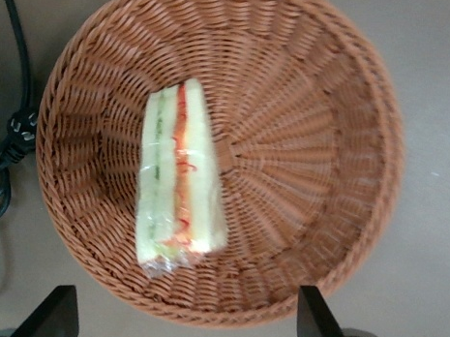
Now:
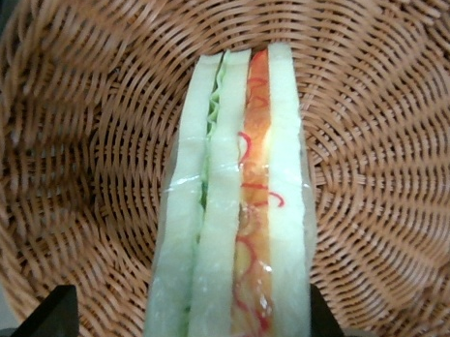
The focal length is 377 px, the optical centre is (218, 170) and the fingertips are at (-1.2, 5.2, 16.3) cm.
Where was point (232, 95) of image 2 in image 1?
[168, 115]
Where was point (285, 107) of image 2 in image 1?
[195, 117]
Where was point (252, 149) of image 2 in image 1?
[178, 144]
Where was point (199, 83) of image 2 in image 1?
[150, 112]
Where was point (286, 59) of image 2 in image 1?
[196, 88]
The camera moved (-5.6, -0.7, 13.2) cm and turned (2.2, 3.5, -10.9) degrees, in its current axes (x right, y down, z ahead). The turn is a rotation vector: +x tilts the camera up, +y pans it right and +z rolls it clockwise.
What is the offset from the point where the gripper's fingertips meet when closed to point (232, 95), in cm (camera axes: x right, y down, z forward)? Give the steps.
Match in image 1: (168, 115)
Lens distortion: small
Without the rotation = (168, 115) rotated by (-2.2, -3.5, 10.9) degrees = (155, 119)
Disparity in x = 155 - 232 = -77 px
Pixels from centre = 155 - 218 = -63 px
Depth = (focal length × move right - pixels from centre × move ahead) / disparity = (377 × (-5.6) - (-63) × 13.2) / (-77) = (-2111.2 - (-831.6)) / (-77) = -1279.6 / (-77) = 16.6 cm
Right of the camera = (x - centre x) × depth / focal length = (232 - 218) × 16.6 / 377 = 0.6 cm
Down from the camera = (y - centre y) × depth / focal length = (95 - 170) × 16.6 / 377 = -3.3 cm
Offset = (right, down, depth) - fingertips = (0.6, -3.3, 16.6) - (-1.2, 5.2, 16.3) = (1.8, -8.5, 0.3) cm
Between the fingers? no
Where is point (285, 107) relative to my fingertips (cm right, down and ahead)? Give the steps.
Match in image 1: (195, 117)
Lens distortion: small
Without the rotation = (195, 117) rotated by (-2.2, -3.5, 10.9) degrees = (181, 126)
Disparity in x = 181 - 285 = -104 px
Pixels from centre = 181 - 218 = -37 px
Depth = (focal length × move right - pixels from centre × move ahead) / disparity = (377 × (-5.6) - (-37) × 13.2) / (-104) = (-2111.2 - (-488.4)) / (-104) = -1622.8 / (-104) = 15.6 cm
Right of the camera = (x - centre x) × depth / focal length = (285 - 218) × 15.6 / 377 = 2.8 cm
Down from the camera = (y - centre y) × depth / focal length = (107 - 170) × 15.6 / 377 = -2.6 cm
Offset = (right, down, depth) - fingertips = (2.8, -2.6, 15.6) - (-1.2, 5.2, 16.3) = (4.0, -7.8, -0.7) cm
Between the fingers? no
